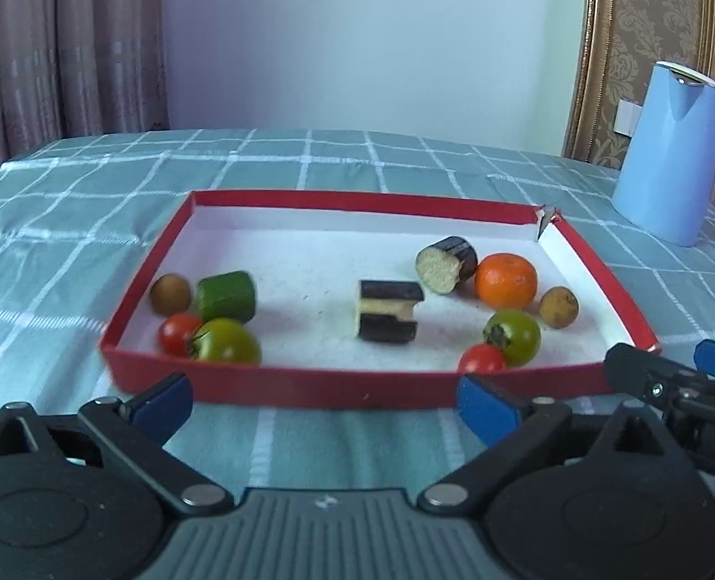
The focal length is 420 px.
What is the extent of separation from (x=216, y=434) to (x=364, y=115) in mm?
1096

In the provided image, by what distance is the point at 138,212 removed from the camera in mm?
348

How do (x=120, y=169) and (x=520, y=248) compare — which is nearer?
(x=520, y=248)

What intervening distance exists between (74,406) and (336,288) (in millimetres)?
181

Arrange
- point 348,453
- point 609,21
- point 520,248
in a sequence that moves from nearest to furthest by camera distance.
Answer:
point 348,453, point 520,248, point 609,21

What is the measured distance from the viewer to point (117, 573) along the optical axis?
0.038 metres

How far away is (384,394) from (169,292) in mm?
137

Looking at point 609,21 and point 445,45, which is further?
point 445,45

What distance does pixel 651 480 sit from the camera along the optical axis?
5.6 cm

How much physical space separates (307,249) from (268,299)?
0.226 feet

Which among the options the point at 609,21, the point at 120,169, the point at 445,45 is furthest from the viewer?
the point at 445,45

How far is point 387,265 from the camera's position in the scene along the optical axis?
310 mm

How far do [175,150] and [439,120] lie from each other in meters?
0.800

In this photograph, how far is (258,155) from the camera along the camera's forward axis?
505 millimetres

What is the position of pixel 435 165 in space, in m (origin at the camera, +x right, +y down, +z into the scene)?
(0.106, -0.165, 0.531)

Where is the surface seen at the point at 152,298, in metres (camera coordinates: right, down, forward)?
(-0.122, 0.006, 0.227)

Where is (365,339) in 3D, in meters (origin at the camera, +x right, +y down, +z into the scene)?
(0.005, 0.029, 0.243)

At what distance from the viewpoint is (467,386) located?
0.126 meters

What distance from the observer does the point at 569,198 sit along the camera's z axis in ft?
1.627

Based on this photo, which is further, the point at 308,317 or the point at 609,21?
the point at 609,21

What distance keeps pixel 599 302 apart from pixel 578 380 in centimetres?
10.6

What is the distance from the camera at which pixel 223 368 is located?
174 mm

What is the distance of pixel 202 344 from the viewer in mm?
185
